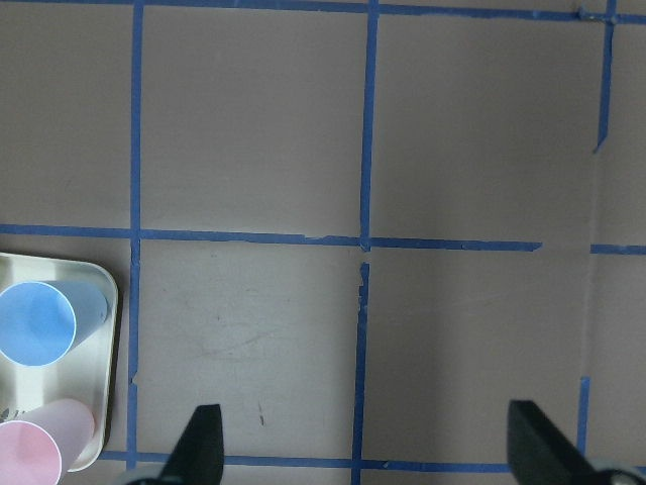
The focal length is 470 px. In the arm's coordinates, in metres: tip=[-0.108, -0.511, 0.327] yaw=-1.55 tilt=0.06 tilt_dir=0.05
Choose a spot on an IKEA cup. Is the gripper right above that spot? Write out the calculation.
IKEA cup: pixel (47, 317)
Going straight down, the gripper lands at: (338, 284)
Gap right in the picture ≈ -0.291 m
Gap up in the picture ≈ -0.026 m
Picture right, in the arm's axes = (cos(yaw), sin(yaw)) = (cos(-1.55), sin(-1.55)) = (0.021, -1.000)
Picture up, in the arm's axes = (-sin(yaw), cos(yaw)) = (1.000, 0.021)
Move = gap right · picture right + gap up · picture up = -0.291 · (0.021, -1.000) + (-0.026) · (1.000, 0.021) = (-0.032, 0.290) m
Target = tip + move = (-0.108, -0.511) + (-0.032, 0.290) = (-0.140, -0.221) m
Length of the move = √((-0.032)² + 0.290²) = 0.292 m
Lined up (within 0.02 m)? 0.292 ≥ 0.02, so no
